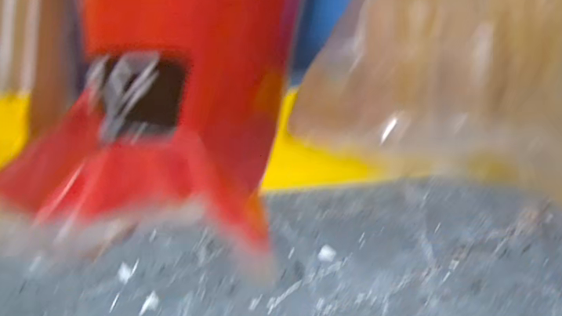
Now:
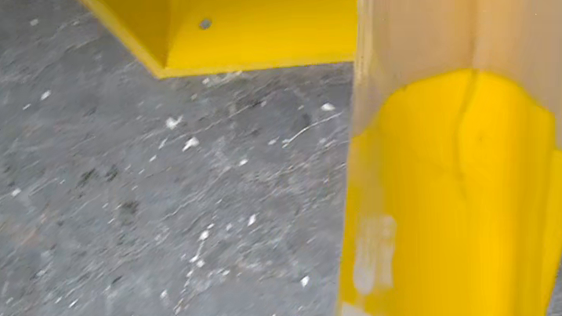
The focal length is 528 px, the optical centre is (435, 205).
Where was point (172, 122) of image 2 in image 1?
[125, 272]
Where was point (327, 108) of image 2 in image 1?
[325, 255]
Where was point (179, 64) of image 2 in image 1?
hidden
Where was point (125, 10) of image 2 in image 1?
hidden
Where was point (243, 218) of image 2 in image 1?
out of view
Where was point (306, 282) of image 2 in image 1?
out of view
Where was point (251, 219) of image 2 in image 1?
out of view
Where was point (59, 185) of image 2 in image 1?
out of view
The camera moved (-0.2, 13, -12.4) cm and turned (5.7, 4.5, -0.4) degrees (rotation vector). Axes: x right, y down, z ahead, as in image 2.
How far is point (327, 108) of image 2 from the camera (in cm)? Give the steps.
Match in image 1: (325, 255)
Lens distortion: small, but non-square pixels can throw off triangulation
Depth ≈ 42.2 cm
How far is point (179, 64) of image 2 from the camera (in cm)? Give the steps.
Match in image 1: hidden, so can't triangulate
Depth ≈ 42.4 cm
